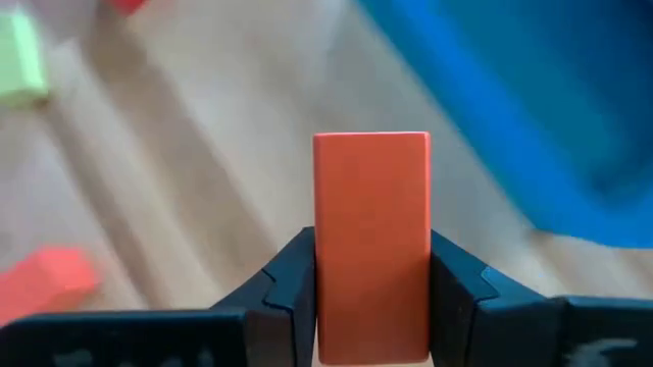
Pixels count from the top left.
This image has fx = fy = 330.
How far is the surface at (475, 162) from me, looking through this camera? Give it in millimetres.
230 mm

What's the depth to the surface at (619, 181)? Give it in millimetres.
229 mm

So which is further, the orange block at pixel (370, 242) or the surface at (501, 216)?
the surface at (501, 216)

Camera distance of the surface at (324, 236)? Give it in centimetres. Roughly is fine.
8 cm

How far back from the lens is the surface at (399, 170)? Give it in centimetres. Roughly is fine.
8 cm

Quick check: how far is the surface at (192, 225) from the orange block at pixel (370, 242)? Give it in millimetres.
166 mm

